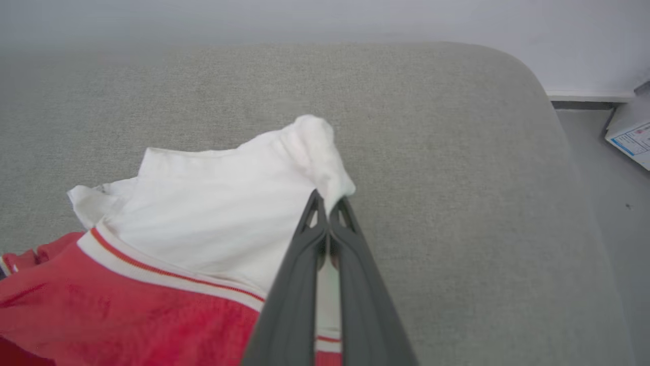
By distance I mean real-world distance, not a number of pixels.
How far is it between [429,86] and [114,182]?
331 millimetres

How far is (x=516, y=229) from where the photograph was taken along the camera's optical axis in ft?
0.712

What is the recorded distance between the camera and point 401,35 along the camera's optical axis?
17.82 inches

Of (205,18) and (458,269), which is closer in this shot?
(458,269)

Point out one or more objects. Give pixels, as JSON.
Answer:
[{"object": "white box", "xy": [632, 134]}, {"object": "garment", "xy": [223, 213]}]

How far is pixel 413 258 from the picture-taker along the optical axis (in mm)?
204

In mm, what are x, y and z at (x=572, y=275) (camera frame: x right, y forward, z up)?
(219, 205, -84)

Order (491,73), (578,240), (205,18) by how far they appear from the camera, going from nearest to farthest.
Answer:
(578,240)
(491,73)
(205,18)

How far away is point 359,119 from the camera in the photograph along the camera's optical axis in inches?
9.92

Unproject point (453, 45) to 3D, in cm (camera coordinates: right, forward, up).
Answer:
(17.0, 31.8, 17.7)

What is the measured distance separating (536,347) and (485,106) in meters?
0.229

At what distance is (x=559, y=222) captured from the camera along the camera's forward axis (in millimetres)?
222

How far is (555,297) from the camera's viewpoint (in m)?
0.199

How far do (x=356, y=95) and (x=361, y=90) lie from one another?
0.034 ft

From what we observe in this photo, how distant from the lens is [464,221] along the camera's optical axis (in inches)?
8.55

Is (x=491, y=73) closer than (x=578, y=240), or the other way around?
(x=578, y=240)

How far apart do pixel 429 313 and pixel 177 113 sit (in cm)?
29.8

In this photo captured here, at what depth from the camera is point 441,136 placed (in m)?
0.248
